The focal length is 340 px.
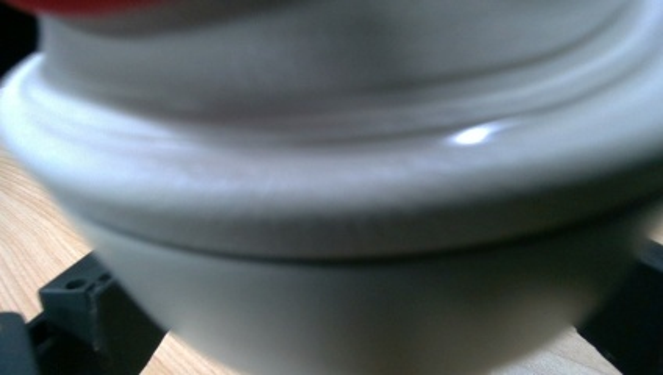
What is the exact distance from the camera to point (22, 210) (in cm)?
24.7

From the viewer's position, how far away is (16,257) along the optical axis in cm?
21.0

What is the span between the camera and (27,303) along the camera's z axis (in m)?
0.183

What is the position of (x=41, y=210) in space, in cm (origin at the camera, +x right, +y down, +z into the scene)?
(-21.0, 1.7, 24.5)

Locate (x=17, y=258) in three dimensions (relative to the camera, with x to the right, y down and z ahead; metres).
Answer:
(-0.194, 0.044, 0.209)

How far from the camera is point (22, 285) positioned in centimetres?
19.3

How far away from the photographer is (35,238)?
8.74 inches

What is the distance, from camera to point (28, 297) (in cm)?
18.6

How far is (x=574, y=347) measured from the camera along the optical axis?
5.58 inches

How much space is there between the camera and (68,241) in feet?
0.711

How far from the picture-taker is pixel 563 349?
0.461 ft
